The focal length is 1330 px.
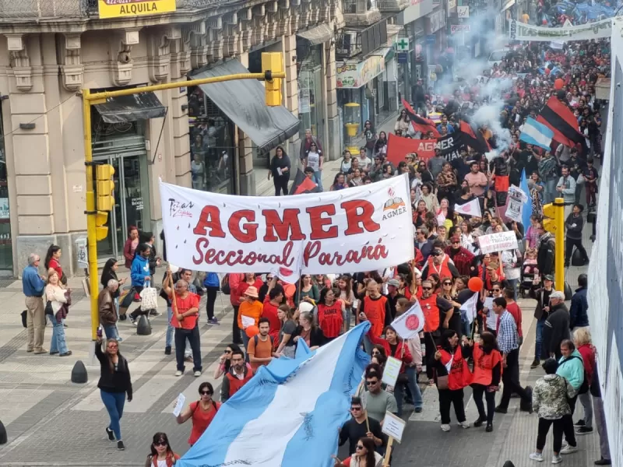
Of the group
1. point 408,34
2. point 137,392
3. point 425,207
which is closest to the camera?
point 137,392

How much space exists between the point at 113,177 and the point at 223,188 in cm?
606

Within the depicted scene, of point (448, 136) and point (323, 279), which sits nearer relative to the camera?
point (323, 279)

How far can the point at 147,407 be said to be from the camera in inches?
666

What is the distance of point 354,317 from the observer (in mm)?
20031

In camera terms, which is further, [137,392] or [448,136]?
[448,136]

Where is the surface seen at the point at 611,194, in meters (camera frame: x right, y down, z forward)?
(2.56, -0.34, 11.36)

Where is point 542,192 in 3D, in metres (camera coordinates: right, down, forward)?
(4.81, -0.85, 27.73)

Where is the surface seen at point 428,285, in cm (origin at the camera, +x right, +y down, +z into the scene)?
(150, 66, 1706)

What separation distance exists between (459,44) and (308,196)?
5287 cm

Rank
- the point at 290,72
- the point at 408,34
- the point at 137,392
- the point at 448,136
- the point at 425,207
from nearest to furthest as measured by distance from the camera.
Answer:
the point at 137,392
the point at 425,207
the point at 448,136
the point at 290,72
the point at 408,34

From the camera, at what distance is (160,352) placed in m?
19.7

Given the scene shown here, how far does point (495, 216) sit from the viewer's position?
2294cm

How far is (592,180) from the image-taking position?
28.2 meters

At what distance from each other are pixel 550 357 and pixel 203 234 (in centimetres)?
464

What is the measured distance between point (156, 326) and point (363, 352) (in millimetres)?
6991

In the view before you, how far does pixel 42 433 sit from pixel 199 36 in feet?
48.4

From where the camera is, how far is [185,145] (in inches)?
1116

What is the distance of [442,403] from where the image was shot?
15.3 meters

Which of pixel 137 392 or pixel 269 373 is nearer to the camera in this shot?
pixel 269 373

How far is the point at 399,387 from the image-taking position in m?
15.9

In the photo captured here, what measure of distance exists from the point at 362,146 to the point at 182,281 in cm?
2500

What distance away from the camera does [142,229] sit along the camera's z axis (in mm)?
26953
